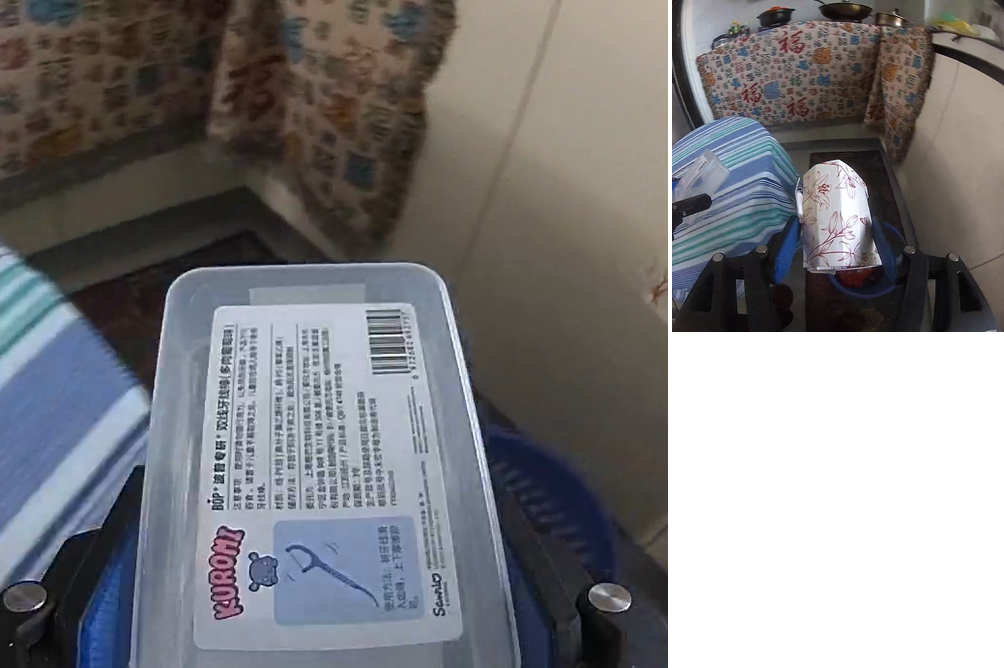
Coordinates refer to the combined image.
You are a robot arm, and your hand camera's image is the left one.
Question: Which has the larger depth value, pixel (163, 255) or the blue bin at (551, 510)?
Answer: pixel (163, 255)

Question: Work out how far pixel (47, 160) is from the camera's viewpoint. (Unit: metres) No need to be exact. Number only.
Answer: 0.69

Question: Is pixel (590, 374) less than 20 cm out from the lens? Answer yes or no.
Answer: No

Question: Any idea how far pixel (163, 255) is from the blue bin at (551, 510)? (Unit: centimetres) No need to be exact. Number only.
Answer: 73

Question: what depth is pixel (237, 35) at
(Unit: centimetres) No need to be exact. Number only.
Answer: 70

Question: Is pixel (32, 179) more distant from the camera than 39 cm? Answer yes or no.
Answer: Yes

